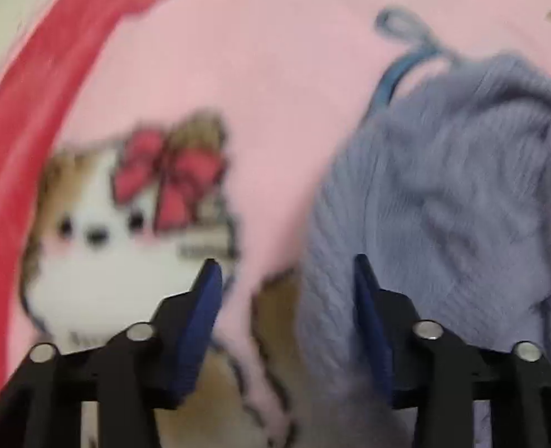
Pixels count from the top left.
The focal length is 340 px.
Q: What's the camera depth reading for the pink blanket at [272, 44]?
A: 9.0 in
Q: At what distance from the camera does the surface at [247, 390] appear?
A: 5.1 in
Q: Estimate depth: the lavender knit sweater at [489, 212].
A: 5.8 in
